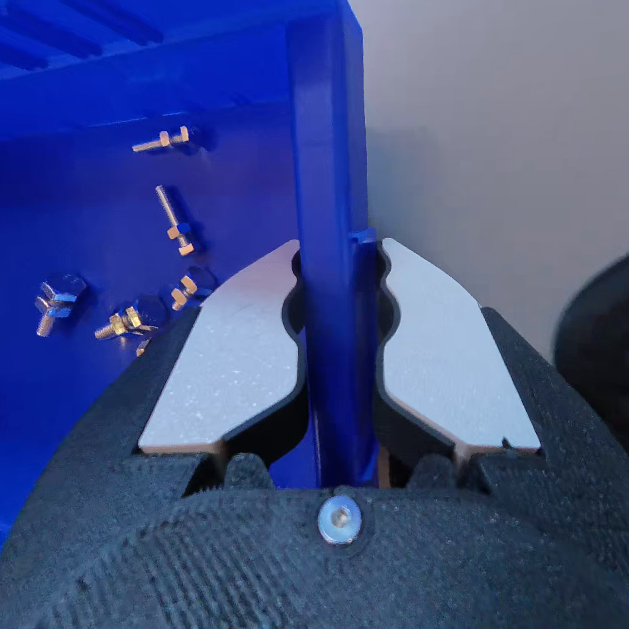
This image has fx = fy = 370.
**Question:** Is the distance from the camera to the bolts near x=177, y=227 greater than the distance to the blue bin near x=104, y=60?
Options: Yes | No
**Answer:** Yes

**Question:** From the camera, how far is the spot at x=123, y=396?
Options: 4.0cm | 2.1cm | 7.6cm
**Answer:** 7.6cm

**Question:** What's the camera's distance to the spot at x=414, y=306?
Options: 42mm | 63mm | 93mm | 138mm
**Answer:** 93mm

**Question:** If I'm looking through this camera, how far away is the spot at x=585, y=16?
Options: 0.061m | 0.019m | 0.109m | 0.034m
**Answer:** 0.109m

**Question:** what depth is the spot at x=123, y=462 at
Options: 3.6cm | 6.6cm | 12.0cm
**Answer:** 6.6cm

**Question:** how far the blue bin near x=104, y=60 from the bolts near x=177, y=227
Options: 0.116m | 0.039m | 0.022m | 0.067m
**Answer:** 0.067m

